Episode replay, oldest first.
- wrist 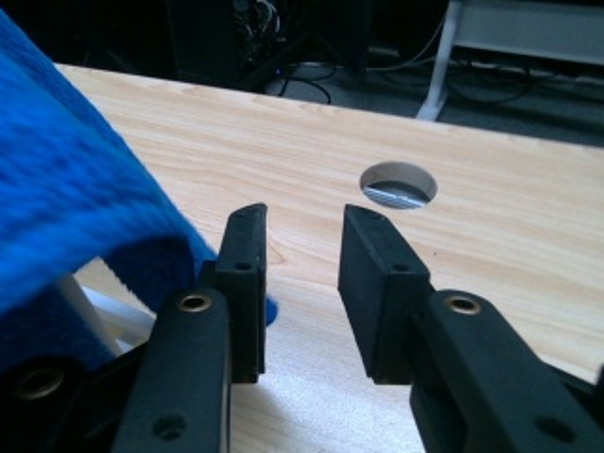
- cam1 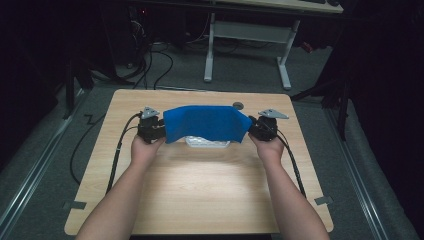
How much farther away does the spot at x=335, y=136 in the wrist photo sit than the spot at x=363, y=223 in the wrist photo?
approximately 8.9 inches

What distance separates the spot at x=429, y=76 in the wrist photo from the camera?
approximately 67.8 inches

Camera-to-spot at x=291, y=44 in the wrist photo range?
approximately 68.5 inches

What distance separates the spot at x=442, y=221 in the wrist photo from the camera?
approximately 10.0 inches

